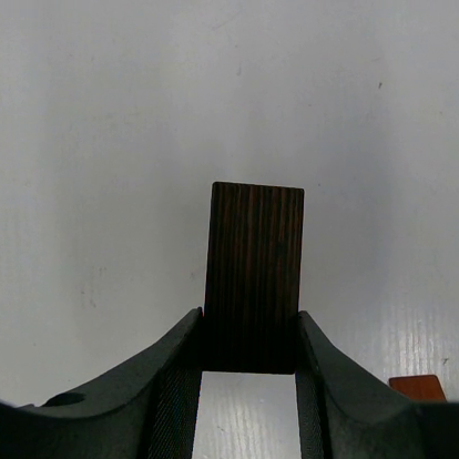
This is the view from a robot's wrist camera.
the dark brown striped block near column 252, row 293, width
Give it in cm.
3.0cm
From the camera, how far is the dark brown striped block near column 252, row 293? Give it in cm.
13.7cm
